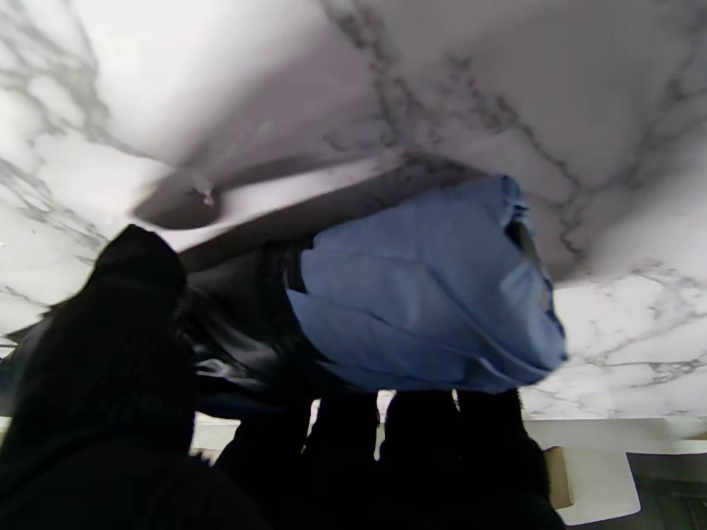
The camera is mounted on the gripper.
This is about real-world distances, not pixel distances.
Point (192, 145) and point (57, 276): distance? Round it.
About 9 centimeters.

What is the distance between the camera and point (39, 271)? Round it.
Its depth is about 13 centimeters.

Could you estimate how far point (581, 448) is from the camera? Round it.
Its depth is about 69 centimeters.

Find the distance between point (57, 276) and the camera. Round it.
Point (57, 276) sits about 14 centimeters away.

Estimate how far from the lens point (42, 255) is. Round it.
That's 12 centimeters.

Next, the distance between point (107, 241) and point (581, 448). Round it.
Around 79 centimeters.

